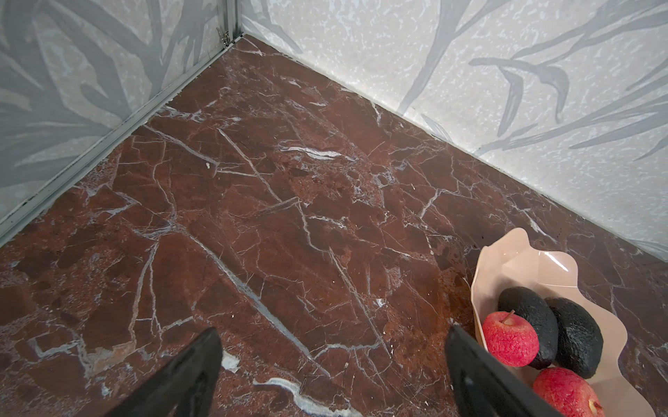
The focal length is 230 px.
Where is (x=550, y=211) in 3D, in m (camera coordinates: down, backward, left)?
(0.007, -0.513, -0.477)

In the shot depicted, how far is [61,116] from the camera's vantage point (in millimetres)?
276

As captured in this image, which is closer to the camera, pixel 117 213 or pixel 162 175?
pixel 117 213

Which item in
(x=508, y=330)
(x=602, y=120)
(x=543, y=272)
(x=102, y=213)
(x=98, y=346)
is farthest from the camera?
(x=602, y=120)

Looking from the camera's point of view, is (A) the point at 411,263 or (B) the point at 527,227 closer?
(A) the point at 411,263

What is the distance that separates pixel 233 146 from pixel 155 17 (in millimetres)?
208

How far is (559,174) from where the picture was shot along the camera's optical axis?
0.529m

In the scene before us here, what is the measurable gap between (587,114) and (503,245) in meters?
0.318

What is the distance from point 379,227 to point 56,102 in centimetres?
42.0

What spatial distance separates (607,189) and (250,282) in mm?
765

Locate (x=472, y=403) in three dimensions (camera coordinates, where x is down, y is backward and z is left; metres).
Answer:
(0.062, -0.078, -0.047)

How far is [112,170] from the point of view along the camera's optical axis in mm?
271

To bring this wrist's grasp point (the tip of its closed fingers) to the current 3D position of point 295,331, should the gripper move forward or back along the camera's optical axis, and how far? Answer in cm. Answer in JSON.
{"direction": "forward", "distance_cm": 16.3}

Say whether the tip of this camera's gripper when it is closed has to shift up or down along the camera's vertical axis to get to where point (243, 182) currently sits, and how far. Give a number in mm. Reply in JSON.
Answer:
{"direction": "up", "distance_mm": 82}

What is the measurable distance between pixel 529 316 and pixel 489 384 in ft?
1.064

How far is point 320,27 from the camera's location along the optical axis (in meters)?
0.450

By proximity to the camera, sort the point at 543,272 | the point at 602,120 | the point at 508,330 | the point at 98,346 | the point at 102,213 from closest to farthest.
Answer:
the point at 98,346 < the point at 102,213 < the point at 508,330 < the point at 543,272 < the point at 602,120

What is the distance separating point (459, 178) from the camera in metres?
0.465

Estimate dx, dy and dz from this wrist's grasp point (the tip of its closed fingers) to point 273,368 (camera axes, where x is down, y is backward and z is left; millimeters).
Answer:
(101, -143, 59)

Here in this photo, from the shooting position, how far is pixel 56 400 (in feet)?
0.605

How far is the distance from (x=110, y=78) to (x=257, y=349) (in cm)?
37.8

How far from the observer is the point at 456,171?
473 millimetres

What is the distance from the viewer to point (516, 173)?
0.558 meters

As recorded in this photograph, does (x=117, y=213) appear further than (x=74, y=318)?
Yes

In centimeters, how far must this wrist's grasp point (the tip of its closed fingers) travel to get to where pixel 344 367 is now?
19.8

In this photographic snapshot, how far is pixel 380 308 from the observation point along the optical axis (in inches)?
11.74

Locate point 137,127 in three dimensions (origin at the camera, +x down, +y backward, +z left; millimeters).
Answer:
(-98, -305, 254)
